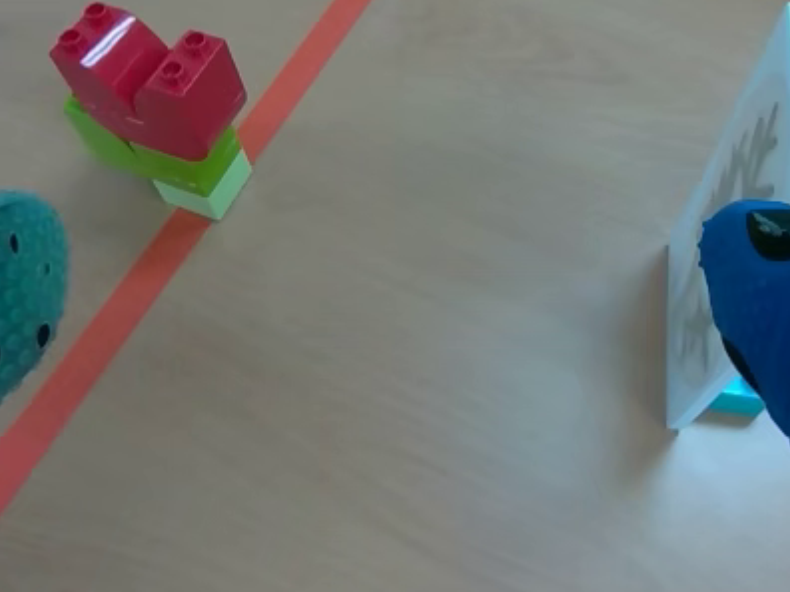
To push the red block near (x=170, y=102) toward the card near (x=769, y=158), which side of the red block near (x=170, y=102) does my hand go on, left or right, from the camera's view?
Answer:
Left.
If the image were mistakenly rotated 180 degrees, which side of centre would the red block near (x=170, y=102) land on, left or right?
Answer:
Right.
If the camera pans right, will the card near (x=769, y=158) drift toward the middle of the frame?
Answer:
Yes.
